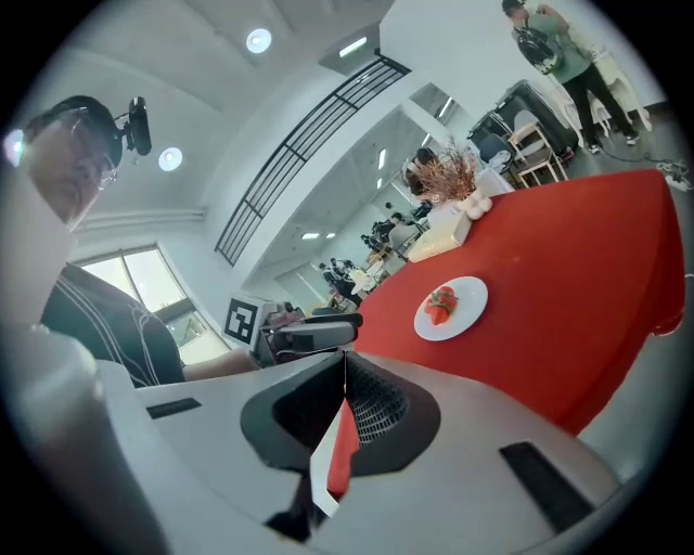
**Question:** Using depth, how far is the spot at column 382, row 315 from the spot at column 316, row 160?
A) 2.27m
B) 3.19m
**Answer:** B) 3.19m

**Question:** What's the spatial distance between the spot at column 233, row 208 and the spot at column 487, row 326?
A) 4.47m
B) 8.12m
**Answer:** A) 4.47m

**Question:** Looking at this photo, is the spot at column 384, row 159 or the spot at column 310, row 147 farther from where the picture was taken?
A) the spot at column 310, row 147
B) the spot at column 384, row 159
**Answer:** B) the spot at column 384, row 159

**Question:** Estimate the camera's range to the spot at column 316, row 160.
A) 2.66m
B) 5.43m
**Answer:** A) 2.66m

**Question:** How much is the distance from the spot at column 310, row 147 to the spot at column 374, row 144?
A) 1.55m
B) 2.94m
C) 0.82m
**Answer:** A) 1.55m

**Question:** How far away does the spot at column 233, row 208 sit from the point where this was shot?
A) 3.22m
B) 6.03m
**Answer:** A) 3.22m

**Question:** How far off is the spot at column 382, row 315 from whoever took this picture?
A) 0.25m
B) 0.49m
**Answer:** B) 0.49m

